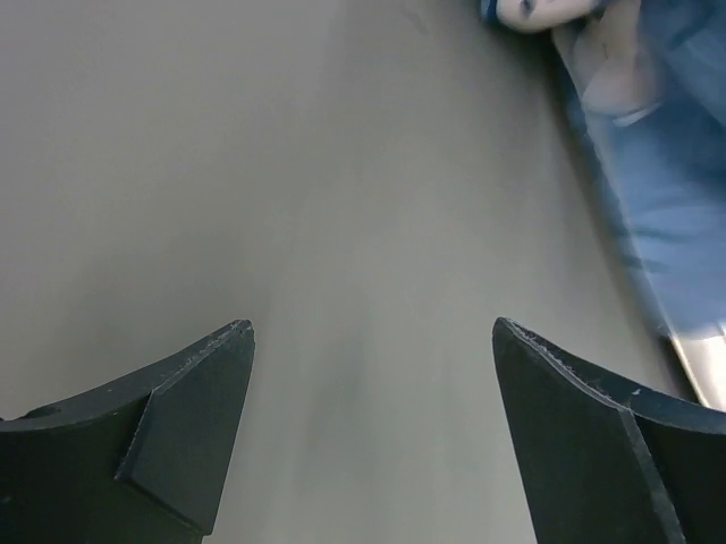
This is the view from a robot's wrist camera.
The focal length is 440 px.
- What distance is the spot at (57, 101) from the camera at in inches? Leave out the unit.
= 9.6
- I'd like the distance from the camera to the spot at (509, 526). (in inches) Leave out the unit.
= 10.3
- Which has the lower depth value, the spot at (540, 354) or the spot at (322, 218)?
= spot at (540, 354)
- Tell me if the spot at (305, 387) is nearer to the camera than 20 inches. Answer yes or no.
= Yes.
